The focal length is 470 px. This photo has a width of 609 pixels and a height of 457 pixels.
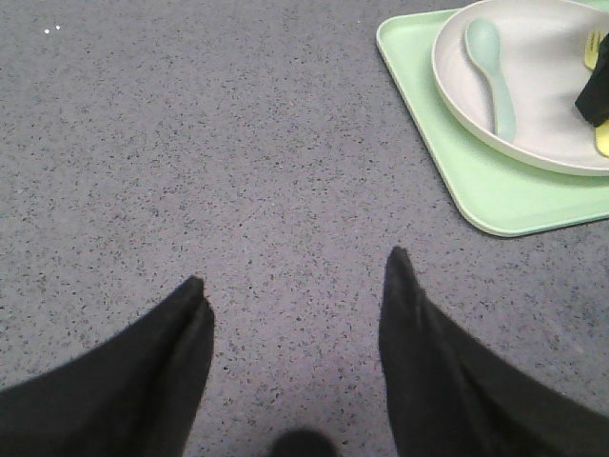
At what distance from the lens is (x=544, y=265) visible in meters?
0.337

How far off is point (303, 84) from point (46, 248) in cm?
25.8

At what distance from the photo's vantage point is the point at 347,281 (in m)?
0.328

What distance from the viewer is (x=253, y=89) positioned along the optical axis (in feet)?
1.441

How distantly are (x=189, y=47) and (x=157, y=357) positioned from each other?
0.444 m

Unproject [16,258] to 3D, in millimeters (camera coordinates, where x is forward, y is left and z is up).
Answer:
(335, 205, -36)

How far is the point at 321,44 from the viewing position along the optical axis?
1.570 feet

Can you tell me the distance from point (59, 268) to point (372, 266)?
0.221m

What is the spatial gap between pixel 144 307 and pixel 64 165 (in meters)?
0.151

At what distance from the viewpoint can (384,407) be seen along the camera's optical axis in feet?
0.916

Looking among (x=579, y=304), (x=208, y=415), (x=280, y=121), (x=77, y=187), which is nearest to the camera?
(x=208, y=415)

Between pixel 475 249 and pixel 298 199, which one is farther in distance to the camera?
pixel 298 199

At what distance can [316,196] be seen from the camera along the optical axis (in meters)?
0.369

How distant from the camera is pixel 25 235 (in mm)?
346

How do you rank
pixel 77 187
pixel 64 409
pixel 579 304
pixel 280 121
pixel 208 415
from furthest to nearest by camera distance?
1. pixel 280 121
2. pixel 77 187
3. pixel 579 304
4. pixel 208 415
5. pixel 64 409

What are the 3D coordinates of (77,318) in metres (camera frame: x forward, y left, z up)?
(0.310, 0.150, -0.073)

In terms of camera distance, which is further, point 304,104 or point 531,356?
point 304,104

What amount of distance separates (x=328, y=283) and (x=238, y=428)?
108 millimetres

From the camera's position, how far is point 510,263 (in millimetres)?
337

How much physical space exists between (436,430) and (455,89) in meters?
0.402

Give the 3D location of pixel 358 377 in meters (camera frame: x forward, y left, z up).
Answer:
(0.291, -0.033, -0.106)

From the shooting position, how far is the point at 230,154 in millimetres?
392

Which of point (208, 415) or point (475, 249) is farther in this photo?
point (475, 249)
